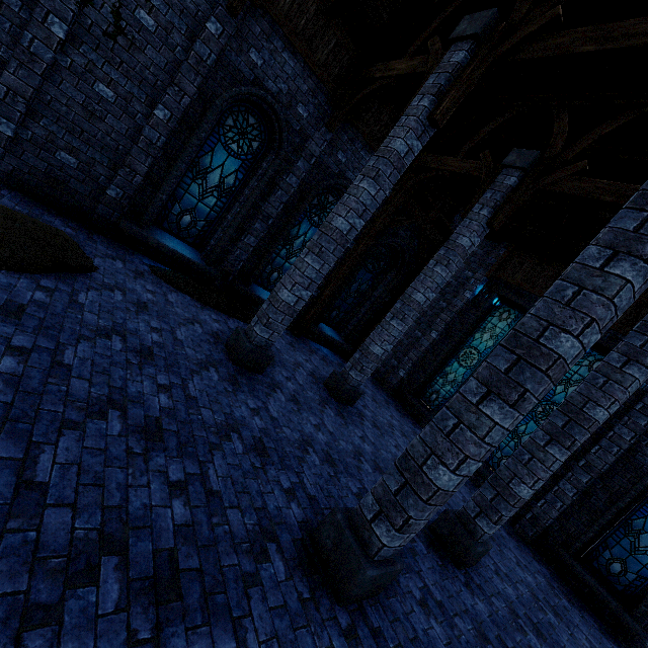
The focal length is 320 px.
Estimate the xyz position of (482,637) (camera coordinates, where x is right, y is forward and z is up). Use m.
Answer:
(2.05, 4.19, -4.05)

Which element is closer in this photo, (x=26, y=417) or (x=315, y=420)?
(x=26, y=417)

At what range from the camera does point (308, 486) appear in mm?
4477

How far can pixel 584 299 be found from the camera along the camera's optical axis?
2.86 m

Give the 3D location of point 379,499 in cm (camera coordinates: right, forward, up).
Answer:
(58, 338, -183)

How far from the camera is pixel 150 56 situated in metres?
6.26

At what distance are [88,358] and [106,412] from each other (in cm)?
87

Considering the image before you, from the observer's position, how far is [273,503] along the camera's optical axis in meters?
3.78

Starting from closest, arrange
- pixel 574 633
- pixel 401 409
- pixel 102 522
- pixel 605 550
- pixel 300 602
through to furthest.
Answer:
pixel 102 522
pixel 300 602
pixel 574 633
pixel 605 550
pixel 401 409

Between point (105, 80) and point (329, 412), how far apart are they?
7.94m

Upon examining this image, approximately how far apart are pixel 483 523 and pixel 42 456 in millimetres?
5923

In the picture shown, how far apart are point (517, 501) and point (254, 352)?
5020 mm

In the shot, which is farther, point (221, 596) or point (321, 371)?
point (321, 371)

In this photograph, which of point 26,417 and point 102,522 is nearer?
point 102,522

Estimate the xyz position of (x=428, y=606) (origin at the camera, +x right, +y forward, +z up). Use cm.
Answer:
(130, 401, -350)

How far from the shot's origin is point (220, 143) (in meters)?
7.85

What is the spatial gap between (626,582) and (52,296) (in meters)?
12.6

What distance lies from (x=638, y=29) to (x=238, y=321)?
8198 mm

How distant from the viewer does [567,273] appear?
3.04 meters

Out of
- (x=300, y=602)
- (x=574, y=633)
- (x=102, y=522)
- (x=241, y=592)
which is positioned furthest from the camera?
(x=574, y=633)

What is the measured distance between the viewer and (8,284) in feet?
13.1

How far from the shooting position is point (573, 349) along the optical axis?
2.87 meters

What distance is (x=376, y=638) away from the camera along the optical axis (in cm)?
315
